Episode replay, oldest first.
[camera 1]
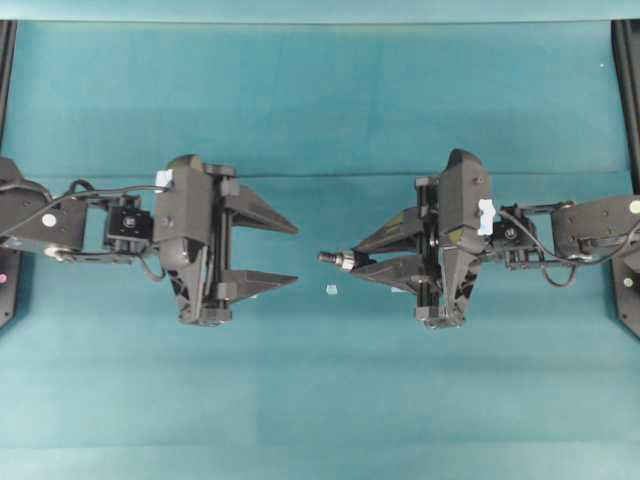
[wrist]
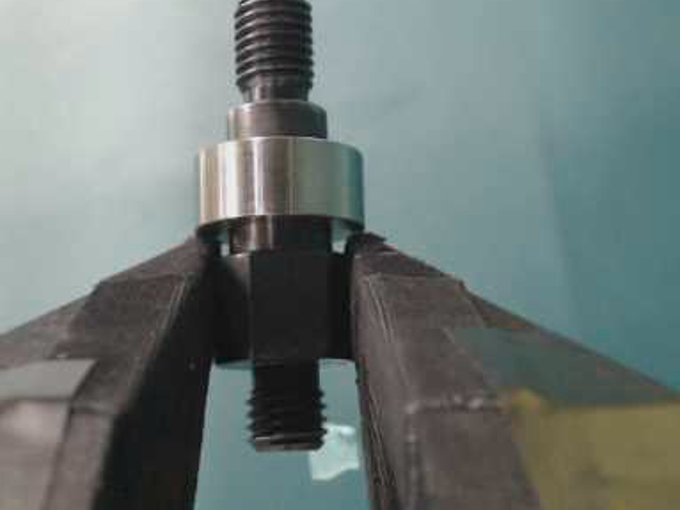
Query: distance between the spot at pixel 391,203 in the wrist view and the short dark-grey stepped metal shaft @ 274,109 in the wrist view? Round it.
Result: ~15 cm
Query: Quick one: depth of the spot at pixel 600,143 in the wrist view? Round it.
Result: ~32 cm
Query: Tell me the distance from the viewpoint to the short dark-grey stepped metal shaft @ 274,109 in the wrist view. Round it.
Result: ~16 cm
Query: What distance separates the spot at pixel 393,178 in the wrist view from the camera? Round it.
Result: ~32 cm
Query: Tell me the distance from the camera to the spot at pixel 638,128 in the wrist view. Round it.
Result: ~32 cm
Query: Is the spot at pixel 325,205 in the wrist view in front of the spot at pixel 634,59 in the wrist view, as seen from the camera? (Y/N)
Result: Y
